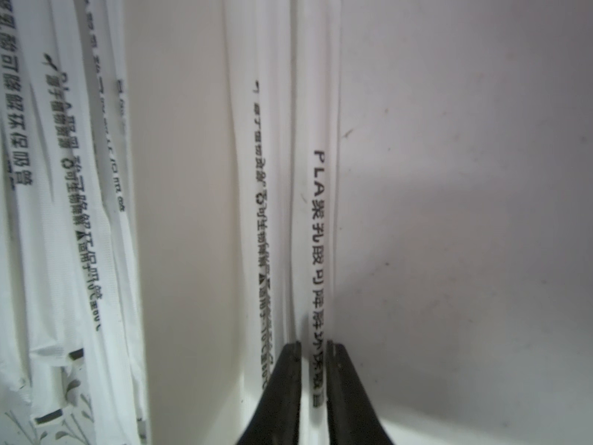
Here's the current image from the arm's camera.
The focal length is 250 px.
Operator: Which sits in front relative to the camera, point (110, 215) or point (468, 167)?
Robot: Point (468, 167), I think.
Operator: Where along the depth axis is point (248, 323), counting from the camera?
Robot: Somewhere near 10.6 centimeters.
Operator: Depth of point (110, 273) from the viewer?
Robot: Looks like 11.9 centimeters.
